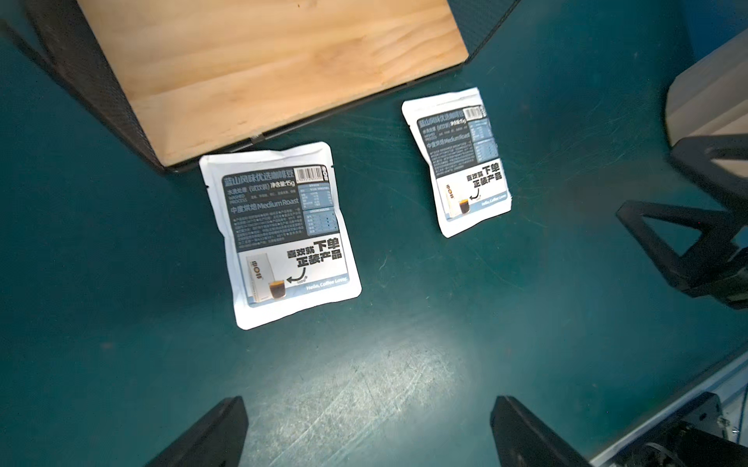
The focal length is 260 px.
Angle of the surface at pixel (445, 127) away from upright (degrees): 89
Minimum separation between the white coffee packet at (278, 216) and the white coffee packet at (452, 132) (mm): 77
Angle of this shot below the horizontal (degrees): 72
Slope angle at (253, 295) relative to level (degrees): 7
